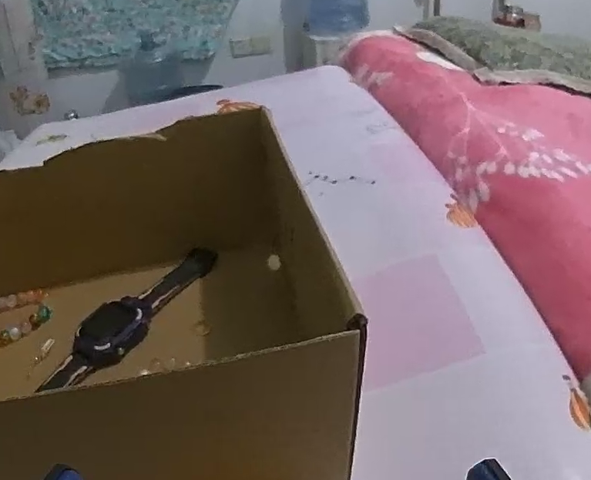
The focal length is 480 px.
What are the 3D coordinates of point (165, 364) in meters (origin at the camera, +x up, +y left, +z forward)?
(-0.075, 0.081, 0.282)

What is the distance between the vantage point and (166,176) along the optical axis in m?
0.333

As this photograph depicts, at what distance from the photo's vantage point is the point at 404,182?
17.46 inches

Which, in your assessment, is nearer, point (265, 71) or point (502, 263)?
point (502, 263)

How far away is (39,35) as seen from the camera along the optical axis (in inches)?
67.22

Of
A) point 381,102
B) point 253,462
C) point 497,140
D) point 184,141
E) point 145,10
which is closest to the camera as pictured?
point 253,462

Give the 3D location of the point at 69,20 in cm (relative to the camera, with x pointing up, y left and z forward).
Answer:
(100.8, 94.1, 175.9)

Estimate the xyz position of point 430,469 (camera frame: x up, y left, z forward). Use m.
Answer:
(-0.110, -0.068, 0.209)

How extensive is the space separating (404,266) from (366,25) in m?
1.721

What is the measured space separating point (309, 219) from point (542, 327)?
0.590 feet

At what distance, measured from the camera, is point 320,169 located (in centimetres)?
48.5

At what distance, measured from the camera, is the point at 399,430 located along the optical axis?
23.0 centimetres

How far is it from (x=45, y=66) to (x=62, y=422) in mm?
2072

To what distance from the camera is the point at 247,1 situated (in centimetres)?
185.1

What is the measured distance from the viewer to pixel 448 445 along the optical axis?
218 mm

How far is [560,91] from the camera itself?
660mm

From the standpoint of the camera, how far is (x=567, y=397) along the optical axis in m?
0.225

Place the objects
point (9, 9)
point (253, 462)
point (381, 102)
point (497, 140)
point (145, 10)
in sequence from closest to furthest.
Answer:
point (253, 462)
point (497, 140)
point (381, 102)
point (9, 9)
point (145, 10)

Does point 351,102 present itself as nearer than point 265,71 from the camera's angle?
Yes

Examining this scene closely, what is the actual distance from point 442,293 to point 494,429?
0.110 metres

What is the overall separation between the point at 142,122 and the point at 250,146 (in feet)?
1.393

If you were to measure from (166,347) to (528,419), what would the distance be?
0.733ft
